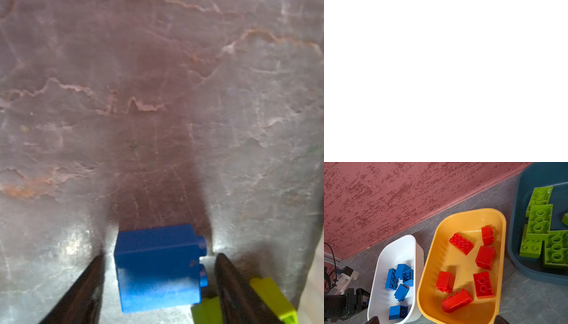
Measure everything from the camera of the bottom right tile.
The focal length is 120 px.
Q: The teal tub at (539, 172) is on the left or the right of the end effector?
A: Easy: right.
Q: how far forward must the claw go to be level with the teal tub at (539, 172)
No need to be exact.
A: 10 in more.
